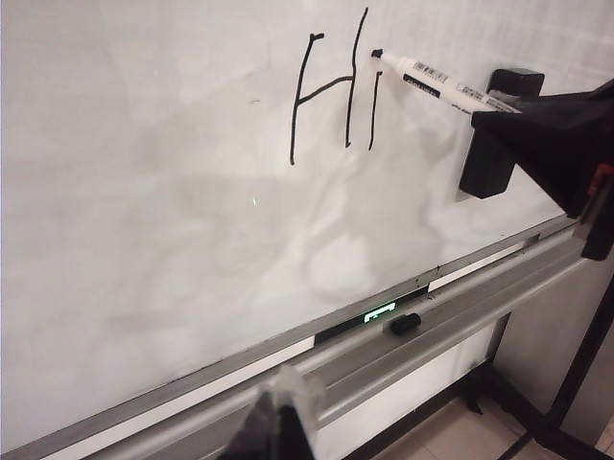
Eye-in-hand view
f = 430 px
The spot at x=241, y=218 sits 29.9 cm from the camera.
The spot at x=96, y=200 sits 23.4 cm from the camera.
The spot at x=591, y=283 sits 124.2 cm from the camera.
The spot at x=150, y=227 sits 26.0 cm from the camera.
